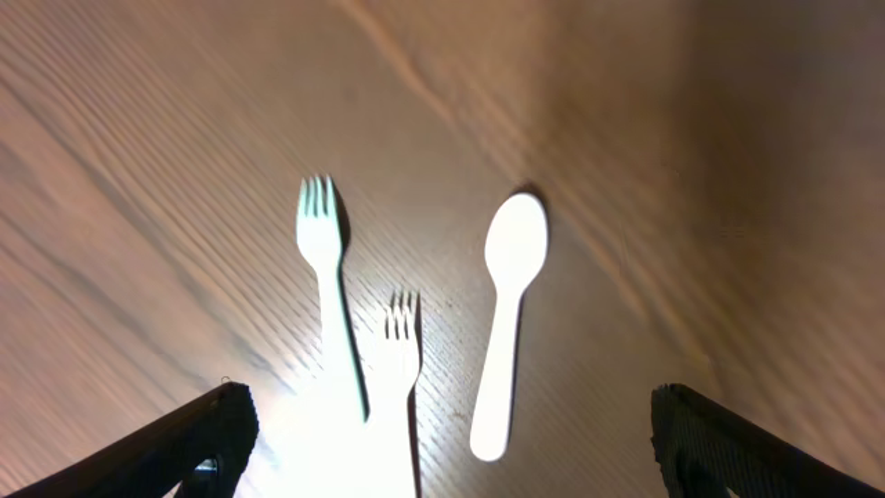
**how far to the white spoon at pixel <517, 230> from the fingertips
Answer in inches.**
Around 6.7in

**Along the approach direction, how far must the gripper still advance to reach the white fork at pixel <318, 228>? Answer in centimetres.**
Around 17.2cm

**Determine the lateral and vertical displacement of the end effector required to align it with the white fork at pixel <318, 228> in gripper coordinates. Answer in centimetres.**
7.5cm to the left; 3.3cm down

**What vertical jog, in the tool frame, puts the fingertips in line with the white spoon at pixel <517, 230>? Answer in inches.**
1.2in down

